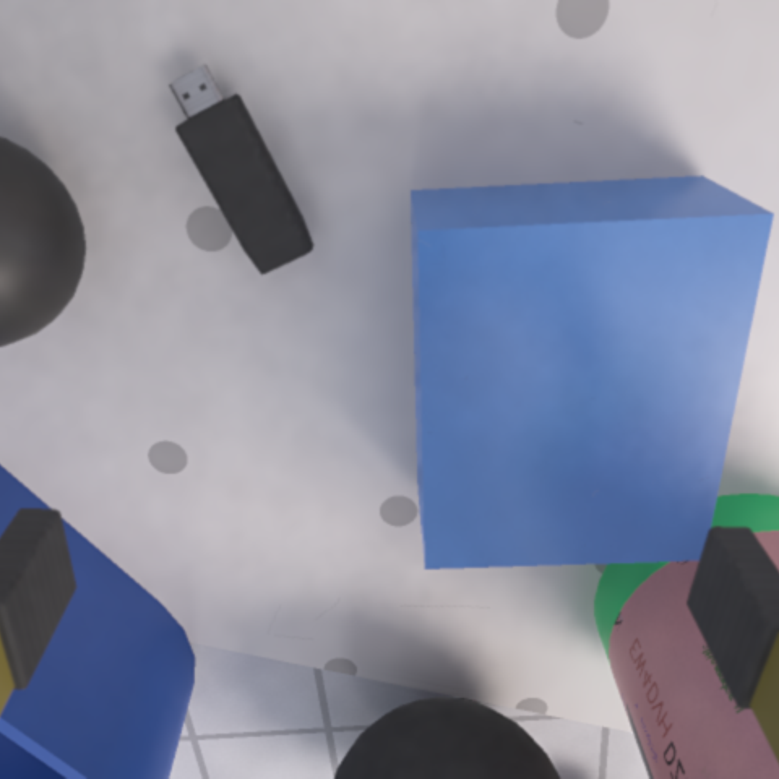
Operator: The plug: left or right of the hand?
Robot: Left
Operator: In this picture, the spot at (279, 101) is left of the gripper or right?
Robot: Left
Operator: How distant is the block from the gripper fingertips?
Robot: About 5.3 cm
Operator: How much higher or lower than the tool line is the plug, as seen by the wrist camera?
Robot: Up by 4.4 cm
